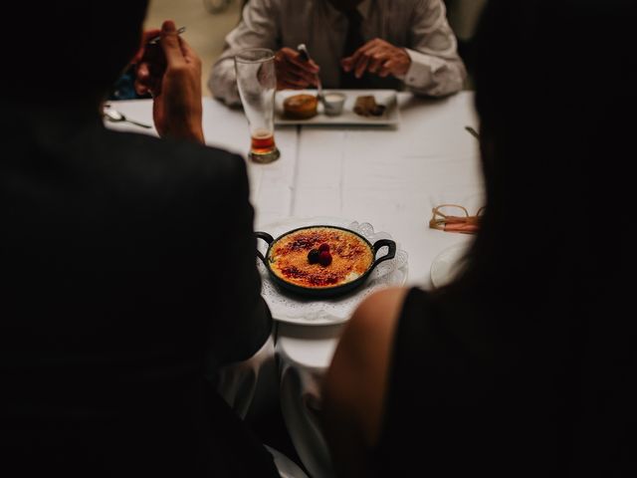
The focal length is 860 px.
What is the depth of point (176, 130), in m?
1.438
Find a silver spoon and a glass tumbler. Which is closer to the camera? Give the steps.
Silver spoon: at (307, 59), depth ≈ 198.1 cm
Glass tumbler: at (258, 100), depth ≈ 172.2 cm
Comparison: 172.2 < 198.1
Closer to the camera: glass tumbler
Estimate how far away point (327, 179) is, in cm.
166.0
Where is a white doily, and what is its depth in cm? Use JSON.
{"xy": [328, 305], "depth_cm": 130.6}
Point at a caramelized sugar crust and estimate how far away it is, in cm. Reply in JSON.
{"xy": [318, 274], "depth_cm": 134.8}
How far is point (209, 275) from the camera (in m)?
1.072
